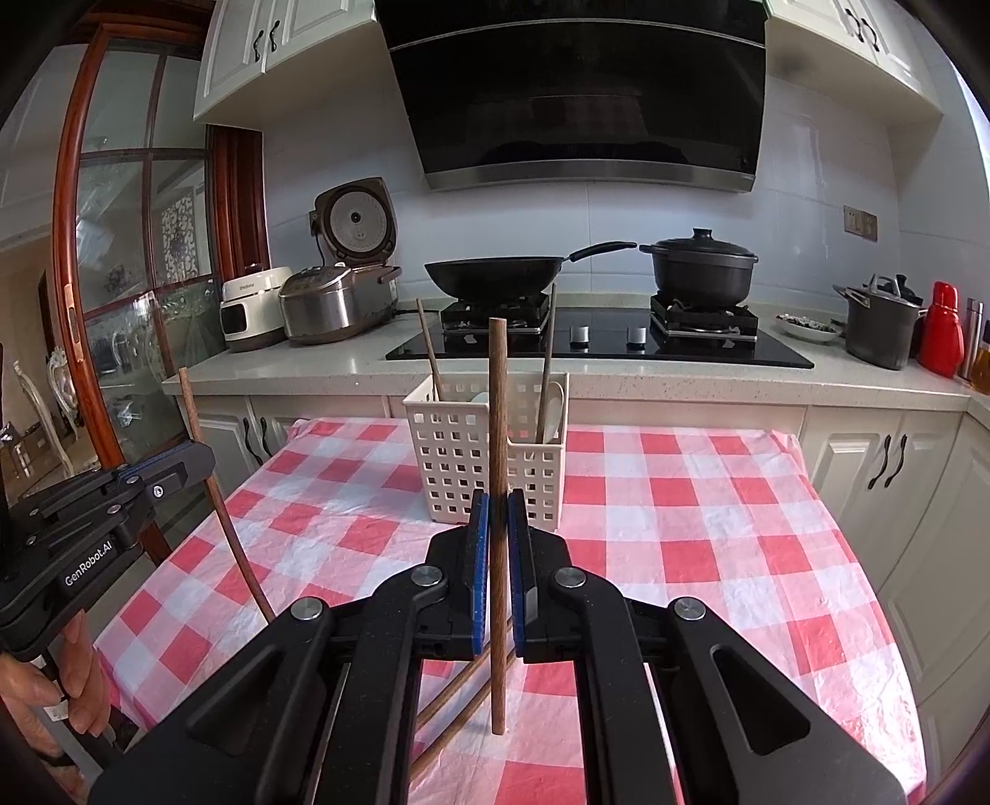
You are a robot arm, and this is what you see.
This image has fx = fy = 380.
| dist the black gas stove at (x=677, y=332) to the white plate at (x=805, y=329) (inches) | 14.2 |
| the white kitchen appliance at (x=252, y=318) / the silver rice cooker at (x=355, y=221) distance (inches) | 16.4 |
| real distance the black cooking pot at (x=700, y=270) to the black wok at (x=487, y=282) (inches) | 16.6 |
